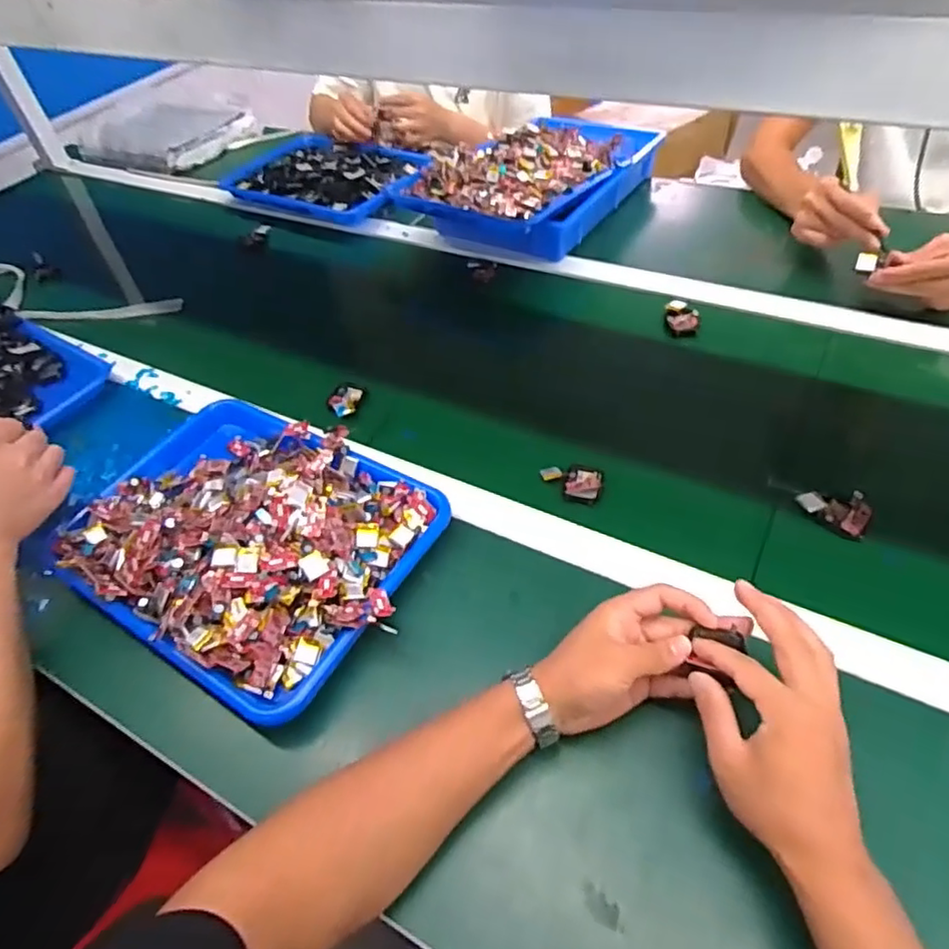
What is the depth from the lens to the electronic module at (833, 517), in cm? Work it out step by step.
Edges: (797, 494), (864, 535)
True size parallel to the image plane ~ 7.2 cm
Size in the image = sqrt((864 - 797)**2 + (535 - 494)**2) = 79 px
Focal length ~ 620 px
Distance from the camera = focal length * true size / size in the image = 620 * 7.2 / 79 = 56.5 cm
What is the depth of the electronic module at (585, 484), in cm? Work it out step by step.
Edges: (563, 484), (604, 484)
True size parallel to the image plane ~ 4.1 cm
Size in the image = 604 - 563 = 41 px
Distance from the camera = focal length * true size / size in the image = 620 * 4.1 / 41 = 62.0 cm
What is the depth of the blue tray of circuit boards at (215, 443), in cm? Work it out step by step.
Edges: (385, 465), (209, 695)
True size parallel to the image plane ~ 27.5 cm
Size in the image = sqrt((385 - 209)**2 + (695 - 465)**2) = 290 px
Distance from the camera = focal length * true size / size in the image = 620 * 27.5 / 290 = 58.8 cm
